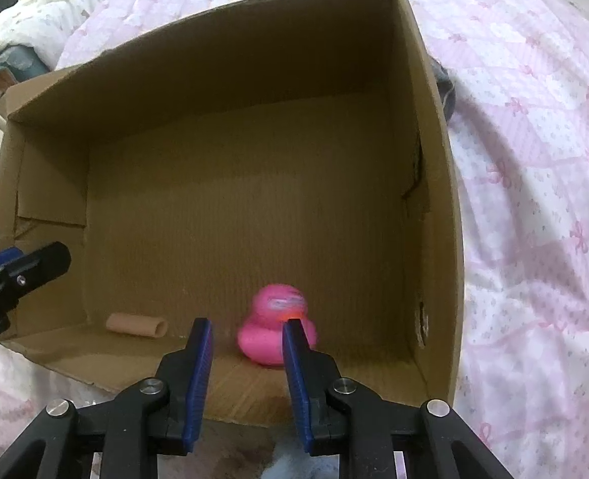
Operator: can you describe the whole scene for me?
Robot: an open cardboard box sits on a pale pink and white patterned cloth, with a rounded bright pink object and a small tan cylinder inside it. the black fingers of a gripper reach in from the bottom edge, and part of another black piece shows at the left.
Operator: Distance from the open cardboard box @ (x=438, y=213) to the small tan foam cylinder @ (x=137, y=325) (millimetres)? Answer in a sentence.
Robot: The real-world distance between the small tan foam cylinder @ (x=137, y=325) and the open cardboard box @ (x=438, y=213) is approximately 213 millimetres.
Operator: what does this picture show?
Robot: a black two-fingered gripper reaching toward a pink rounded object in an open cardboard box on a patterned cloth.
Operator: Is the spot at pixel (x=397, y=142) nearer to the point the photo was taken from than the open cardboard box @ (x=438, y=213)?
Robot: nope
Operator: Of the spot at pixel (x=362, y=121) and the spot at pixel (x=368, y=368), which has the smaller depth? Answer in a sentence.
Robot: When the spot at pixel (x=362, y=121) and the spot at pixel (x=368, y=368) are compared by distance to the camera, the closer is the spot at pixel (x=368, y=368).
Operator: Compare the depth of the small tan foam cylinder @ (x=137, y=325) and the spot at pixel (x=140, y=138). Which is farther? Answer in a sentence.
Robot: As for the small tan foam cylinder @ (x=137, y=325) and the spot at pixel (x=140, y=138), the farther away is the spot at pixel (x=140, y=138).
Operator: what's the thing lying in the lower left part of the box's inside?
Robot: it's a small tan cylinder lying on its side.
